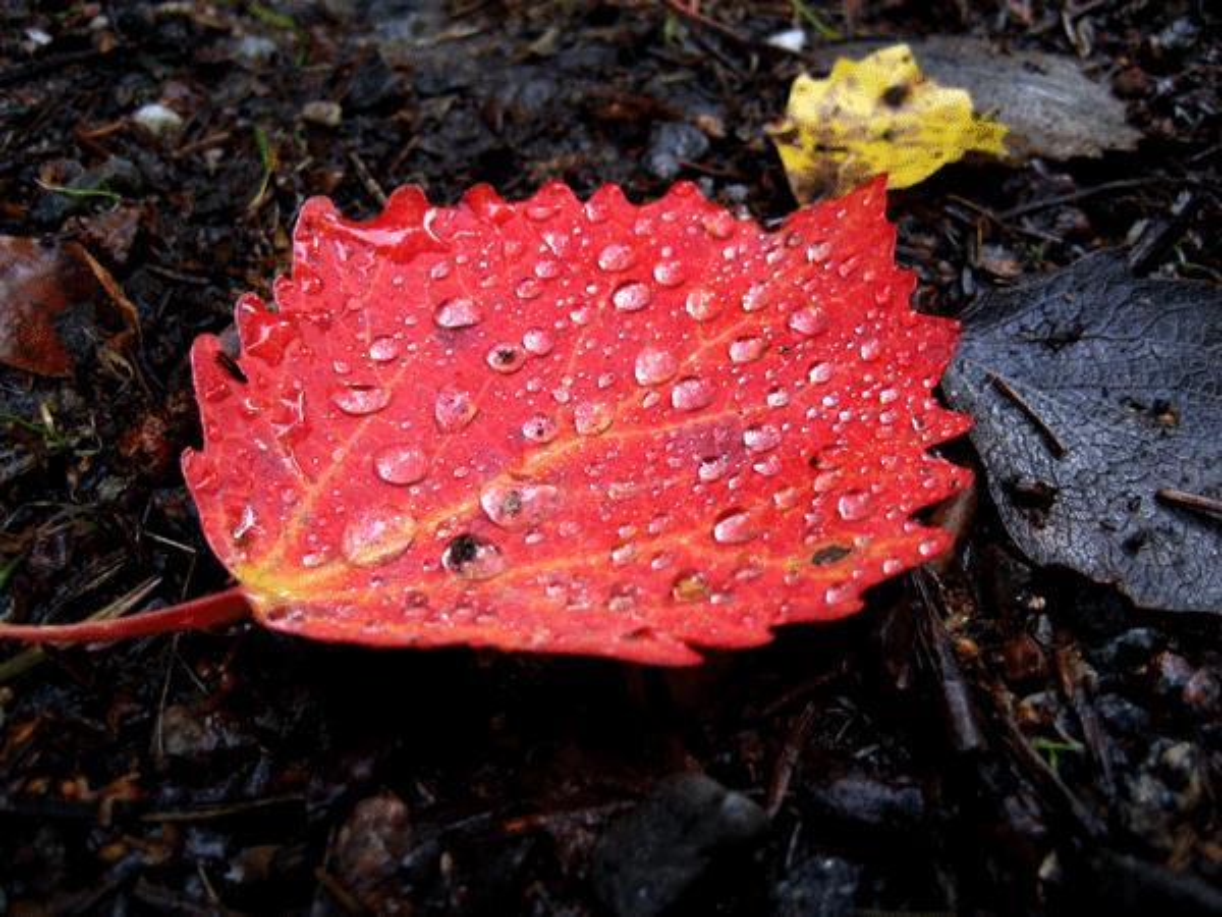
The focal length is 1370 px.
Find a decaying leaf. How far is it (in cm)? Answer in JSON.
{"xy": [575, 426], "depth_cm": 9.0}
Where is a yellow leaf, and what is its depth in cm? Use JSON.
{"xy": [876, 125], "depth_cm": 12.8}
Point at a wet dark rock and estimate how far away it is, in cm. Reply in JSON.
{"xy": [870, 803], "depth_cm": 9.1}
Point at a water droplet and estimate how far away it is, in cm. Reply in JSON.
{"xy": [520, 504], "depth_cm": 8.6}
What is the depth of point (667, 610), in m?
0.08
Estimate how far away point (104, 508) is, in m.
0.10
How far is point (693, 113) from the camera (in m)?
0.14
